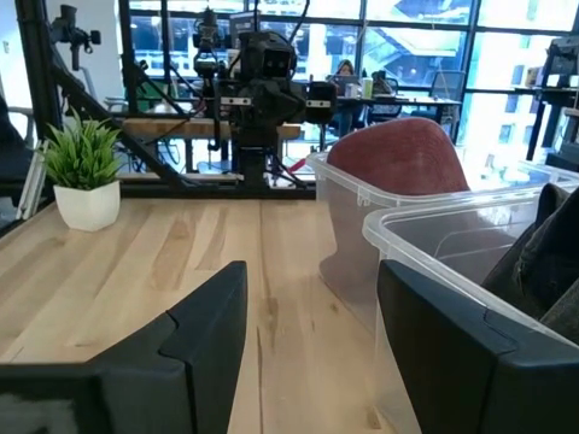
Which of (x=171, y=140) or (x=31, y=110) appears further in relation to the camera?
(x=171, y=140)

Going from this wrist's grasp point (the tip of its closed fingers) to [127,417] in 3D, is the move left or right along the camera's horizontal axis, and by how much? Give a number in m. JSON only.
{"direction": "left", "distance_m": 0.027}

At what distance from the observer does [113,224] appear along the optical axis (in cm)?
62.4

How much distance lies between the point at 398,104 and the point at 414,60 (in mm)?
486

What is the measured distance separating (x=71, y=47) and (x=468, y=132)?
416.6cm

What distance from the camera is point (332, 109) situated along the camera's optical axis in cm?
62.6

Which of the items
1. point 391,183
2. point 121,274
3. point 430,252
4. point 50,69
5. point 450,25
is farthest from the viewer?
point 450,25

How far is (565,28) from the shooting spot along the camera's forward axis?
4187 millimetres

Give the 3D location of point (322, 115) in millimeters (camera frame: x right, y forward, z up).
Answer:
(53, 624, 162)

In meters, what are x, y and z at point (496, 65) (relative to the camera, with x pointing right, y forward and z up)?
(2.300, 4.352, 1.683)

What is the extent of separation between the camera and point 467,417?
0.215ft

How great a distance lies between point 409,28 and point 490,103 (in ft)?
4.15

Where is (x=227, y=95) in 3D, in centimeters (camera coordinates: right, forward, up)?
(-9.0, 56.6, 17.5)

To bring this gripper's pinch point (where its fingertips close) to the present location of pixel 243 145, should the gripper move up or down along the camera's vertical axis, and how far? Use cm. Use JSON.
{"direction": "up", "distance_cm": 15.4}

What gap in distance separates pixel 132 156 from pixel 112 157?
10.29 inches

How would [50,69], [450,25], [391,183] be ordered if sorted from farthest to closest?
[450,25] → [50,69] → [391,183]

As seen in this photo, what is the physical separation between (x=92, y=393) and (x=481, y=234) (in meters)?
0.33

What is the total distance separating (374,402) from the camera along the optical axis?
0.31 meters

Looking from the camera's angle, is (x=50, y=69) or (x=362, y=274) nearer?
(x=362, y=274)

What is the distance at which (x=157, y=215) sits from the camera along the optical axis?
2.207ft

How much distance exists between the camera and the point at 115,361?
58 millimetres

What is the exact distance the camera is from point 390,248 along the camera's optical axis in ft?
0.74

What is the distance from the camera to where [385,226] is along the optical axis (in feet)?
0.88

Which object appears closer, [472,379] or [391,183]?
[472,379]

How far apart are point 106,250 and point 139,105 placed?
6.230 feet

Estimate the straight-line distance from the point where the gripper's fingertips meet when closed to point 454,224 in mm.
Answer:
223

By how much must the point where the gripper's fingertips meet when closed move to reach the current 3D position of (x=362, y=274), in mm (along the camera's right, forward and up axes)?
(65, 291, -40)
